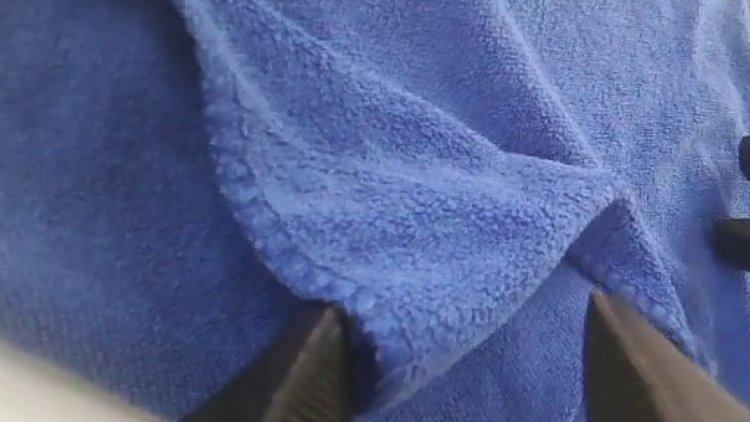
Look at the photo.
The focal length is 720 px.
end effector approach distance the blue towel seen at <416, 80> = 2.8 in
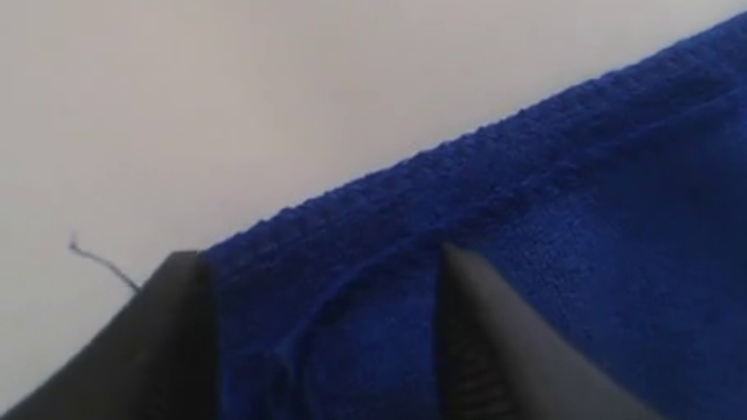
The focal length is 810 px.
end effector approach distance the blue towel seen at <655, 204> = 1.6 in
